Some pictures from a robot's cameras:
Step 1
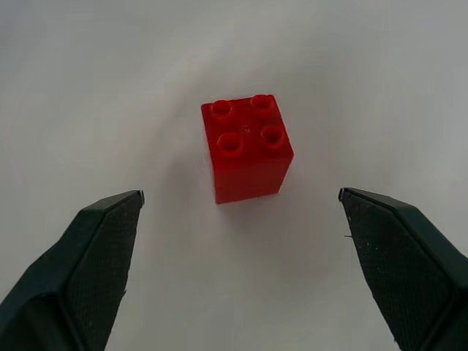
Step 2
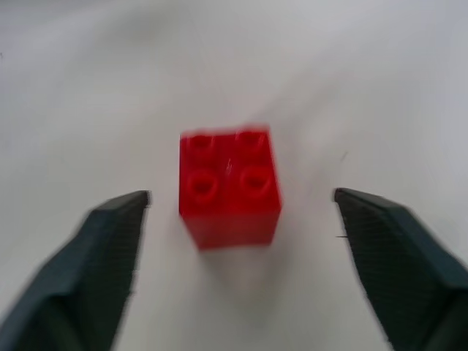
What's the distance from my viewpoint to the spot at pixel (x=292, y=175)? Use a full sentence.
The spot at pixel (x=292, y=175) sits 5.3 inches from the camera.
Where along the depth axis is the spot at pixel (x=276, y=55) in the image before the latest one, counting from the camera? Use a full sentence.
The picture puts the spot at pixel (x=276, y=55) in the image before the latest one at a depth of 7.2 inches.
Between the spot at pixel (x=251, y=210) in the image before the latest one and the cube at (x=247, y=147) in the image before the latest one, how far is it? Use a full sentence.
The straight-line distance between the cube at (x=247, y=147) in the image before the latest one and the spot at pixel (x=251, y=210) in the image before the latest one is 1.4 inches.
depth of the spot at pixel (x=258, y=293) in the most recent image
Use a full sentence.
The scene depth at the spot at pixel (x=258, y=293) in the most recent image is 4.4 inches.
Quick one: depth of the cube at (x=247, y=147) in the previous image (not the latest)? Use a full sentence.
Along the camera's viewing axis, the cube at (x=247, y=147) in the previous image (not the latest) is 4.4 inches out.
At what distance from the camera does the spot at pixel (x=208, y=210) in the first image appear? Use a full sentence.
The spot at pixel (x=208, y=210) in the first image is at a depth of 5.3 inches.
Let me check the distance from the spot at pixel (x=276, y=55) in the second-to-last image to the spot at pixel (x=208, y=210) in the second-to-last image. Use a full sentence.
The segment joining the spot at pixel (x=276, y=55) in the second-to-last image and the spot at pixel (x=208, y=210) in the second-to-last image has a length of 4.4 inches.
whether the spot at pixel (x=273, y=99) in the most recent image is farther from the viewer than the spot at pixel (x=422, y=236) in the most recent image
yes
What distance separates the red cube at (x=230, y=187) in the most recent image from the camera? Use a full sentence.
The z-distance from the camera to the red cube at (x=230, y=187) in the most recent image is 3.9 inches.
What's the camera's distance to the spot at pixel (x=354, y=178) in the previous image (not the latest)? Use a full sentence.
Judging by eye, the spot at pixel (x=354, y=178) in the previous image (not the latest) is 5.5 inches from the camera.
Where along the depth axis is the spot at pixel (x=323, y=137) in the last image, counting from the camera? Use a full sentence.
Judging by eye, the spot at pixel (x=323, y=137) in the last image is 5.8 inches from the camera.
